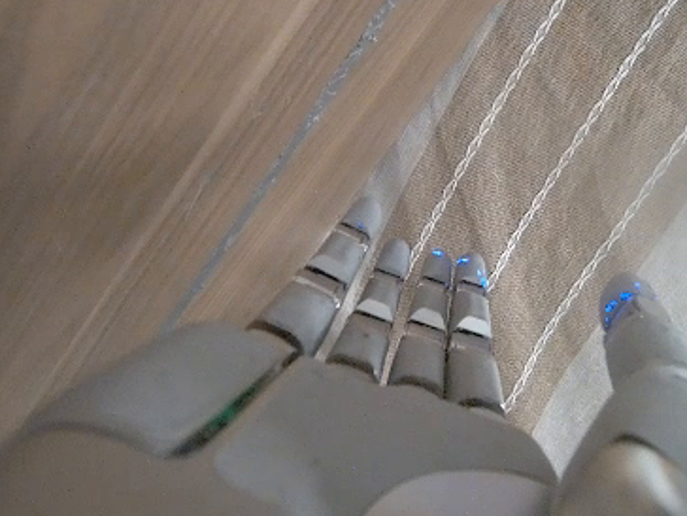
- Which of the point at (278, 97) or the point at (559, 23) is the shorter distance from the camera?
- The point at (278, 97)
- does the point at (253, 10) sit further than 44 centimetres away from the lens
True or false?
- False
- Say which is nearer to the lens: the point at (31, 2) or the point at (46, 371).
- The point at (31, 2)
- The point at (395, 78) is how far from the camera? [cm]
- 37.6 centimetres
- How far into the scene is the point at (153, 310), counting from the camera? [cm]
- 36.4 centimetres
